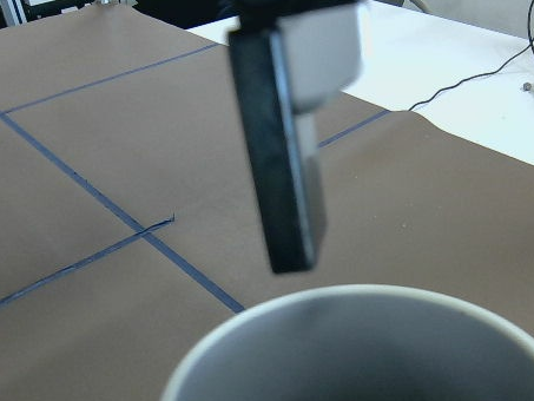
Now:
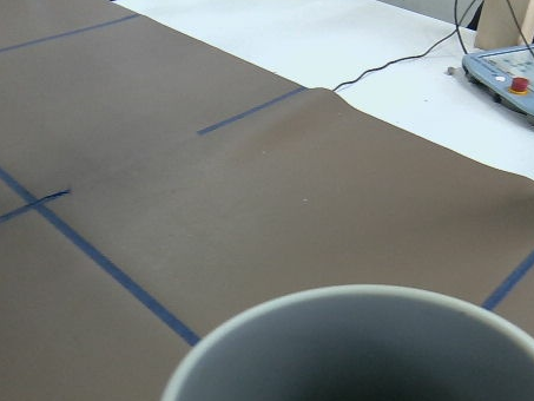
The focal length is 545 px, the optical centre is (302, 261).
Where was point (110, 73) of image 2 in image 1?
[197, 102]
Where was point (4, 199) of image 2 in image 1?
[114, 229]
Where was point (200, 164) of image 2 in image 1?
hidden
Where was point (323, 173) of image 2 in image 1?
[418, 198]
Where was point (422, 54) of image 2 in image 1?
[495, 71]
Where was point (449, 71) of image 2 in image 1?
[525, 87]
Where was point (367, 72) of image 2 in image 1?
[440, 91]
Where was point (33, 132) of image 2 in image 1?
[133, 162]
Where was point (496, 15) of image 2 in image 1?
out of view
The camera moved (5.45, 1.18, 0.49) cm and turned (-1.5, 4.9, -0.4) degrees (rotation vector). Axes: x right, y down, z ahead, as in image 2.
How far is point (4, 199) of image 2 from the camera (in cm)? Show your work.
Match in image 1: (114, 229)
Lens distortion: small
With the camera's turn undone = (114, 229) rotated by (1.5, -4.9, 0.4) degrees = (60, 212)
Shift in x = 60 − 4 = 56 px
Pixels from centre = 60 − 302 = -242 px
Depth = (focal length × move right − pixels from centre × move ahead) ÷ shift = (545 × 5.45 − (-242) × 0.49) ÷ 56 = (2970.25 − (-118.58)) ÷ 56 = 3088.83 ÷ 56 = 55.2 cm
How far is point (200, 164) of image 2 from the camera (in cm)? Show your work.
Match in image 1: hidden, so can't triangulate
Depth by eye ≈ 61.4 cm
